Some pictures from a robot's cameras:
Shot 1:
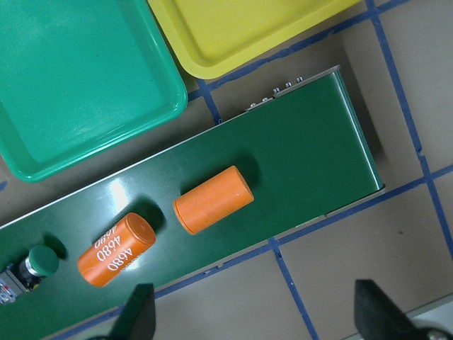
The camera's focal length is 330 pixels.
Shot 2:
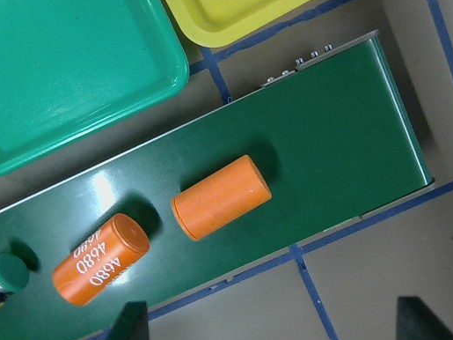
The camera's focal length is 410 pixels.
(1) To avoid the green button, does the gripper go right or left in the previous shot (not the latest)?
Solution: right
